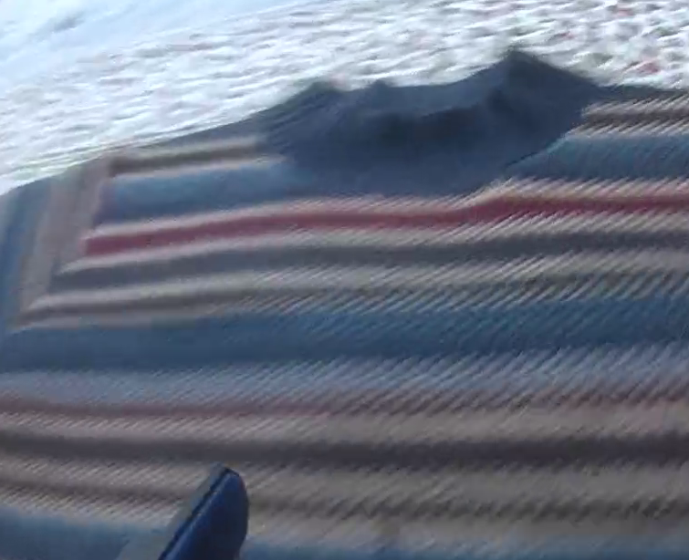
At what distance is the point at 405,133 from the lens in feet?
0.970

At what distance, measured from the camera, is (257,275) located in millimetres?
265

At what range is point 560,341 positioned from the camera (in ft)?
0.668

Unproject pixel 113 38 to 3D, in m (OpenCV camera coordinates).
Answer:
(-0.259, -0.254, 0.529)

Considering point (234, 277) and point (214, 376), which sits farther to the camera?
point (234, 277)

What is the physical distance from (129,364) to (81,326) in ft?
0.155

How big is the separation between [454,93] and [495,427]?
0.646 feet

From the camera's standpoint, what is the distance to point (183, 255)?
288 millimetres

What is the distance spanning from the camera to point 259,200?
29.6cm

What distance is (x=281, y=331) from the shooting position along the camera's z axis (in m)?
0.243

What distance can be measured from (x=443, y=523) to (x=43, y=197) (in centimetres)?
34.0

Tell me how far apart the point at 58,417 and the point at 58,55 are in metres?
0.480

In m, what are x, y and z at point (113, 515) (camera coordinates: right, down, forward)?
(-0.106, 0.098, 0.216)

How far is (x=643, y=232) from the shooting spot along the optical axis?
0.220 m

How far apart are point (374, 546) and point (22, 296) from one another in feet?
0.850

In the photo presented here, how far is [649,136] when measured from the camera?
0.820 feet

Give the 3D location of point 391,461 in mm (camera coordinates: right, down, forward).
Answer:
(15, 66, 197)

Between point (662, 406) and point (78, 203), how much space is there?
1.151 feet

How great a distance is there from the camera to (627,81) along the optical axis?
0.294 metres

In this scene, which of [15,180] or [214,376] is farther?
[15,180]

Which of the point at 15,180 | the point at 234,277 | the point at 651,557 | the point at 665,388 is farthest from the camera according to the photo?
the point at 15,180

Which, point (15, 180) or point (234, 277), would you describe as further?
point (15, 180)

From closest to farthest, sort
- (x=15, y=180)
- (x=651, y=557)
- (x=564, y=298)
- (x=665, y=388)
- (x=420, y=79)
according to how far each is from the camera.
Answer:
(x=651, y=557), (x=665, y=388), (x=564, y=298), (x=420, y=79), (x=15, y=180)
